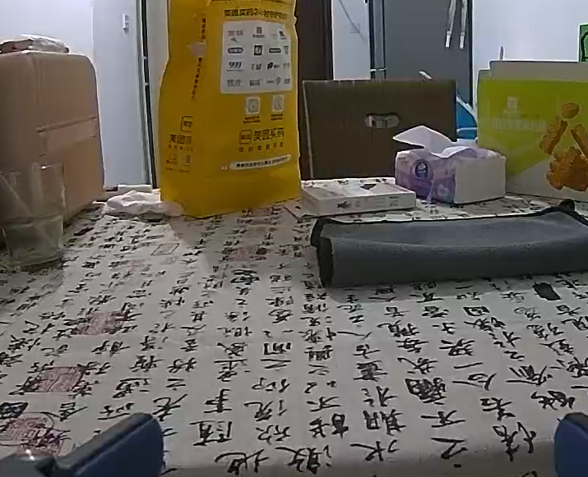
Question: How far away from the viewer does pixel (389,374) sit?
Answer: 35.4 cm

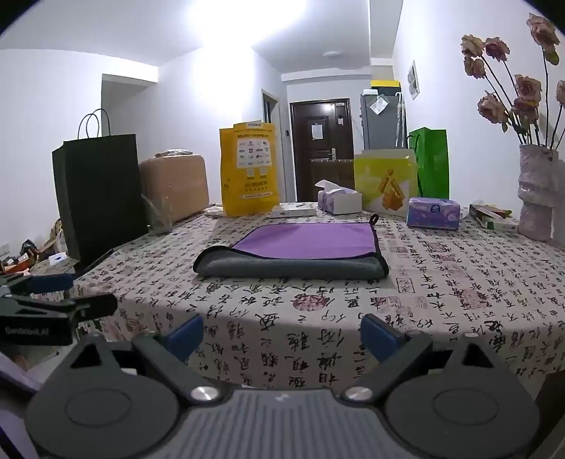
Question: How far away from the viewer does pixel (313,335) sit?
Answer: 26.5 cm

